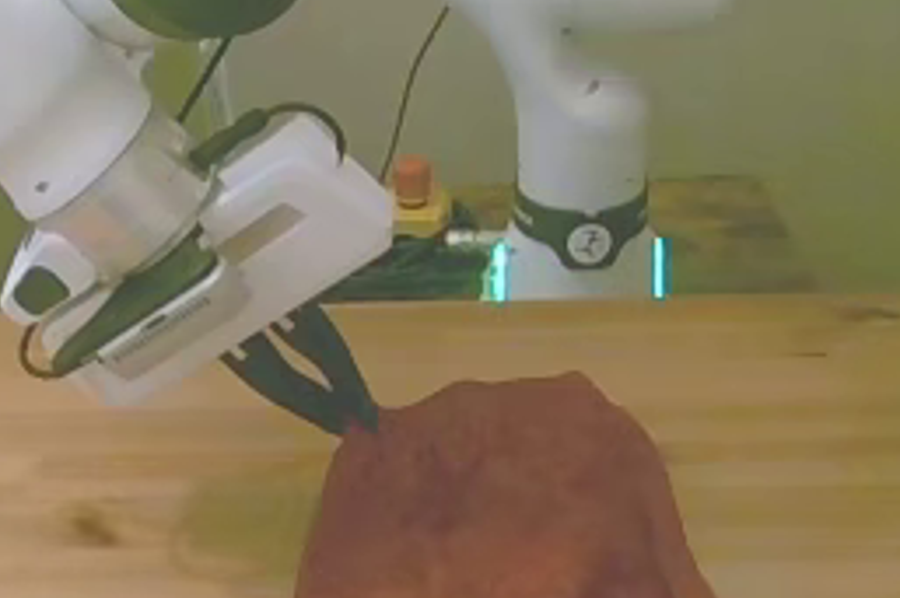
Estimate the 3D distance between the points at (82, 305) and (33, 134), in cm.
10.7
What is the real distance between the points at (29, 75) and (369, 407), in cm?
26.4
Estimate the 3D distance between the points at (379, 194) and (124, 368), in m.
0.171
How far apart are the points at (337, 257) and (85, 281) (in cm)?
12.6
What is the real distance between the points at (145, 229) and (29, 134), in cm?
6.9
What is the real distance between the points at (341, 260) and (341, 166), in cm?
4.7
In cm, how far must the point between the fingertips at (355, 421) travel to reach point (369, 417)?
1.9
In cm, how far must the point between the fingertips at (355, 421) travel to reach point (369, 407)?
2.0
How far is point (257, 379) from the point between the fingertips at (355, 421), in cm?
6.7
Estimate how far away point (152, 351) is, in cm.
74.2
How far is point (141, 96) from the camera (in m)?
0.664
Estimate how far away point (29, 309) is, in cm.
70.8
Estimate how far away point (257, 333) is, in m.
0.761
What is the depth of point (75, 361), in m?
0.745
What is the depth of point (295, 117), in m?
0.662
